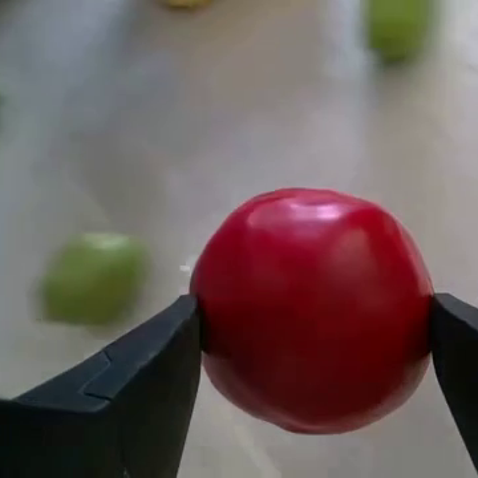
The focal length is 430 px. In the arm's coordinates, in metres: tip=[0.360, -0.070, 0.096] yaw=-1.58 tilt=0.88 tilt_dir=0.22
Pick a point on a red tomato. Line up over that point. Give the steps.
Red tomato: pixel (312, 308)
Spot straight below the gripper: (323, 313)
Gap right in the picture ≈ 0.001 m
Gap up in the picture ≈ -0.003 m
Picture right, in the arm's axes = (cos(yaw), sin(yaw)) = (cos(-1.58), sin(-1.58)) = (-0.009, -1.000)
Picture up, in the arm's axes = (-sin(yaw), cos(yaw)) = (1.000, -0.009)
Move = gap right · picture right + gap up · picture up = 0.001 · (-0.009, -1.000) + (-0.003) · (1.000, -0.009) = (-0.003, -0.001) m
Target = tip + move = (0.360, -0.070) + (-0.003, -0.001) = (0.357, -0.071) m
Length of the move = √((-0.003)² + (-0.001)²) = 0.003 m
Already lined up (within 0.02 m)? 0.003 < 0.02, so yes
